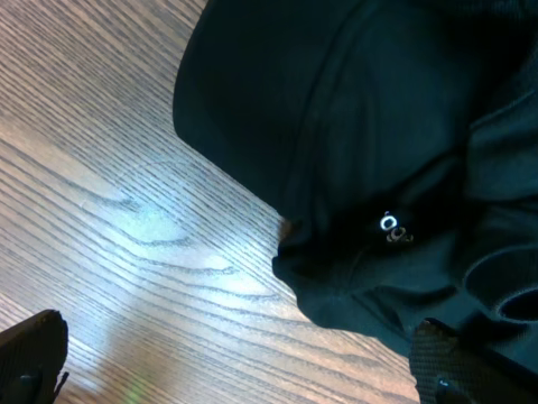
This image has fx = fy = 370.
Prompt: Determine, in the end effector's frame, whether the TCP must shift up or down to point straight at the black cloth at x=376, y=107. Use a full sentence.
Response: To aim directly at the black cloth at x=376, y=107, the end effector must shift, in its own frame, up.

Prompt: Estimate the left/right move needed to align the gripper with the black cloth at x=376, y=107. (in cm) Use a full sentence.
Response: The left/right displacement of the black cloth at x=376, y=107 relative to the tool tip is 5.8 cm to the right.

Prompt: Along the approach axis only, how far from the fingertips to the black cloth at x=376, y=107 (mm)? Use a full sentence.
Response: Ignoring sideways offset, the black cloth at x=376, y=107 is ahead of the fingertips along the approach axis by 85 mm.

